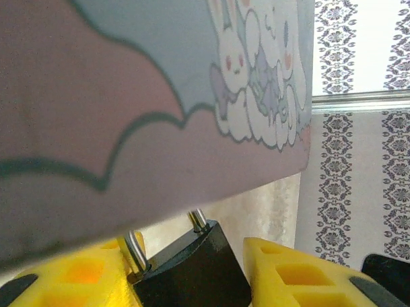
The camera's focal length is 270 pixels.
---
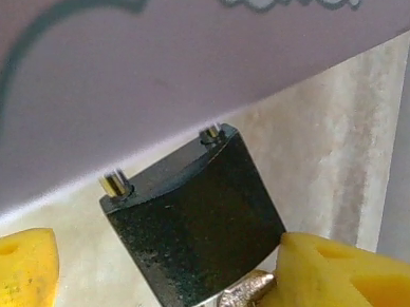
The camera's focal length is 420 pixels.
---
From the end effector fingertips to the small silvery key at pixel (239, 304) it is 2cm.
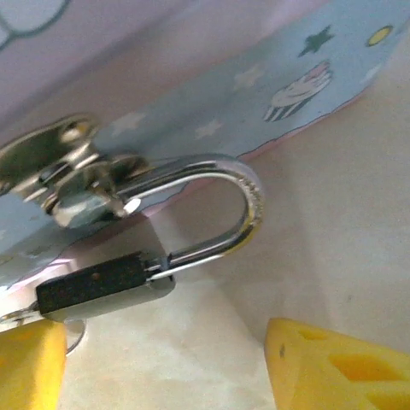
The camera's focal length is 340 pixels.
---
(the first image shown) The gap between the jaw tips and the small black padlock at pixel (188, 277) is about 2cm.
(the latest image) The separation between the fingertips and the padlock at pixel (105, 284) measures 2cm.
